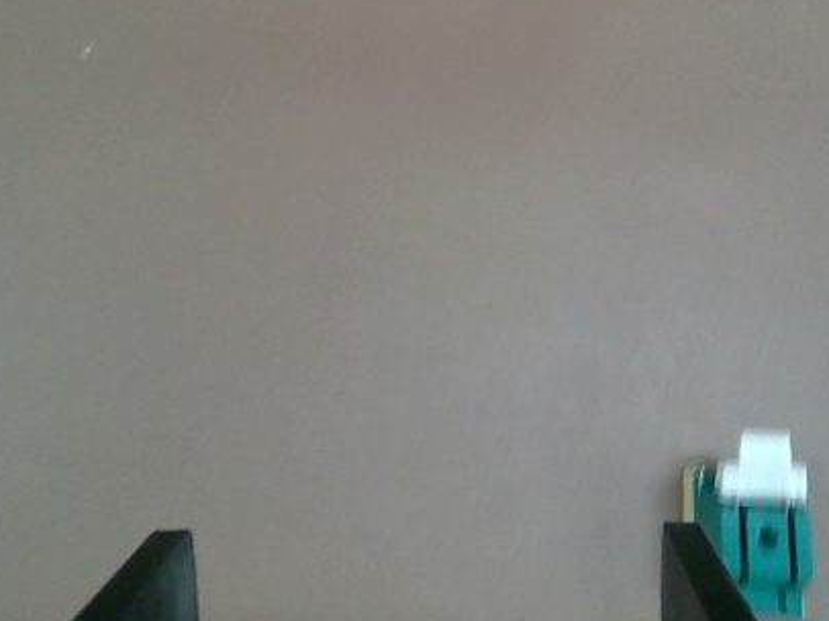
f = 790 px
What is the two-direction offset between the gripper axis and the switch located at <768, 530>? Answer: Right by 13 cm; down by 7 cm
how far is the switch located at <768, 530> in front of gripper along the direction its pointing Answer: ~17 cm
